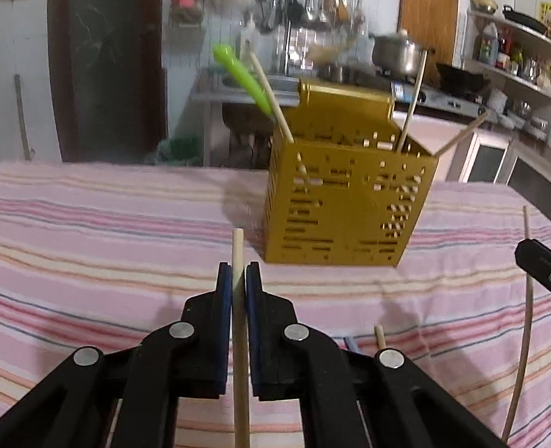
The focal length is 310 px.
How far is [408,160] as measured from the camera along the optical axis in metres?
0.25

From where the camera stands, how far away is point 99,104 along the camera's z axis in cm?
131.9

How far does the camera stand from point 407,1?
1.22 metres

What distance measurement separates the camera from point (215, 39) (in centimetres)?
123.1

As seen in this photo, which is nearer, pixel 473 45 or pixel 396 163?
pixel 396 163

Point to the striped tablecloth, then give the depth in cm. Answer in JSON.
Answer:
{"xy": [40, 258], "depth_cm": 24.3}

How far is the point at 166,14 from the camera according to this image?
3.673ft

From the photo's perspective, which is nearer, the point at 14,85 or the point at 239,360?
the point at 239,360

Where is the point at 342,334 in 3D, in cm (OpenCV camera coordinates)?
(5.8, 9.4, 24.4)

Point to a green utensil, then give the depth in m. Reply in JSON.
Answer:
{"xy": [243, 80], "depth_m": 0.244}

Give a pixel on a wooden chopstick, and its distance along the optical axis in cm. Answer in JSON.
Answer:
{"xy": [241, 402], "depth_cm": 9.7}

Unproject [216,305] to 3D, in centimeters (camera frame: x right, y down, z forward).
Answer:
(-1.7, 2.5, 8.9)

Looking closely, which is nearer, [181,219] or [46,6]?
[181,219]

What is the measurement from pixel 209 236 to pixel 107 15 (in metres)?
1.44

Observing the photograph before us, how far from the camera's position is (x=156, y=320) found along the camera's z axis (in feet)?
0.75

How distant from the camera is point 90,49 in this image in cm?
113.6

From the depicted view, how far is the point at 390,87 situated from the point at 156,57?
107.4 centimetres

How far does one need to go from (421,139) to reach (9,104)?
2042mm

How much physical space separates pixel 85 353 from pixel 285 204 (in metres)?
0.22

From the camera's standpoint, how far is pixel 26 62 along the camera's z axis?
3.424ft

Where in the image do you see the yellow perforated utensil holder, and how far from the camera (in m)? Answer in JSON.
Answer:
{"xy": [342, 209], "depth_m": 0.276}
